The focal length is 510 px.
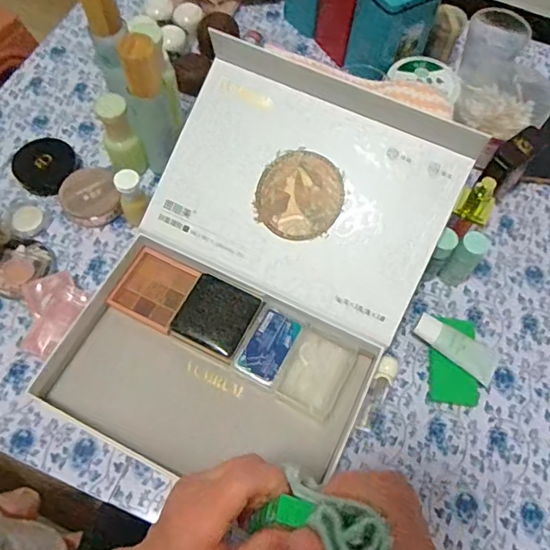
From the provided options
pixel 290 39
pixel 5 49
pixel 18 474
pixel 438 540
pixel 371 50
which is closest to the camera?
pixel 438 540

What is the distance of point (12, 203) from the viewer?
599 mm

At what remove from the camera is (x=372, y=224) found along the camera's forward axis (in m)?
0.499

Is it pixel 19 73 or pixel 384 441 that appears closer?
pixel 384 441

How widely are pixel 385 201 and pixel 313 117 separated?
113mm

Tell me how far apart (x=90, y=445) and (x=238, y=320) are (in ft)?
0.603

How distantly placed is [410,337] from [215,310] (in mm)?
210

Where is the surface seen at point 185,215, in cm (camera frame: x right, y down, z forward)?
(-9.4, -6.2, 53.0)

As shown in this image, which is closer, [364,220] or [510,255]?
[364,220]

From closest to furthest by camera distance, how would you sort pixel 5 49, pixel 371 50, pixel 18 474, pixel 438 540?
pixel 438 540
pixel 371 50
pixel 18 474
pixel 5 49

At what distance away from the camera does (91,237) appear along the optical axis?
576mm

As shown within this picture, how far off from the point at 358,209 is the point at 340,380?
169mm

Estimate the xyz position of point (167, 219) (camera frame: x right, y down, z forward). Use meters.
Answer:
(-0.113, -0.058, 0.530)

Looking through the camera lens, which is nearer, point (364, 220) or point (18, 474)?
point (364, 220)

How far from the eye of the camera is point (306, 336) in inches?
20.04

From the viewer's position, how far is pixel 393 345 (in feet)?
1.766

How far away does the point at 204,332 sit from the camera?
1.688 ft

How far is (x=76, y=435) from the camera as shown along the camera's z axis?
0.485 meters

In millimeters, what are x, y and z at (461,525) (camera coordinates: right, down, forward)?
(173, 232, 469)

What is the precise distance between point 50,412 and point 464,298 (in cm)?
45.2

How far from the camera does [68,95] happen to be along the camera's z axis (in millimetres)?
670

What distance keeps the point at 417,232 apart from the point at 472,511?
0.267 m

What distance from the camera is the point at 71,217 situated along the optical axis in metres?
0.589
